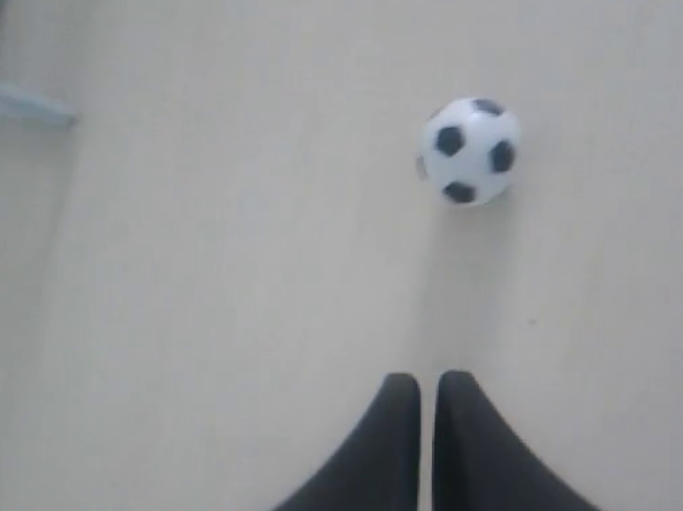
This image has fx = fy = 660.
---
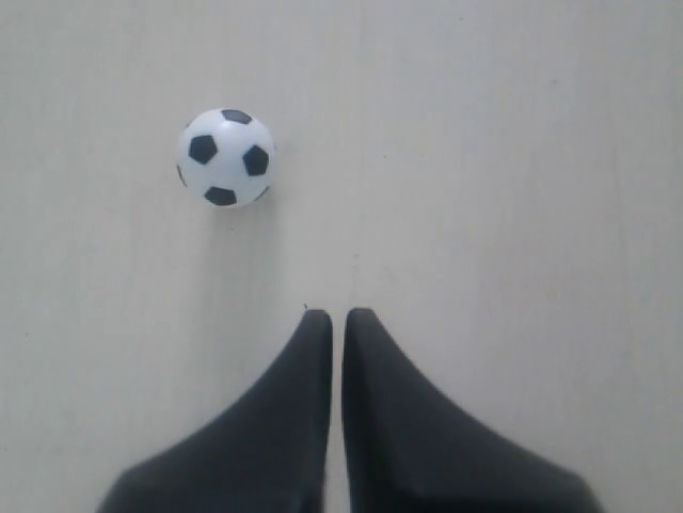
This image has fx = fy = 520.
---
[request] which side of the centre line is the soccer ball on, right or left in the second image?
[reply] Left
